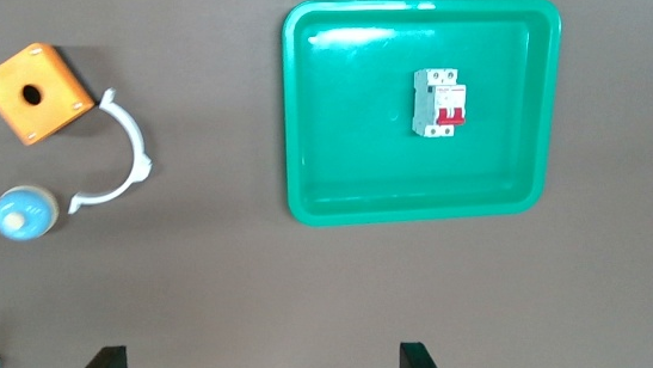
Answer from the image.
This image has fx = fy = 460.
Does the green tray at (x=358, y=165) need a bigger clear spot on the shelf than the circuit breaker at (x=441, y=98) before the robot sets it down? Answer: yes
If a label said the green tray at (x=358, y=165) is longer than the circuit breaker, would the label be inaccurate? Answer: no
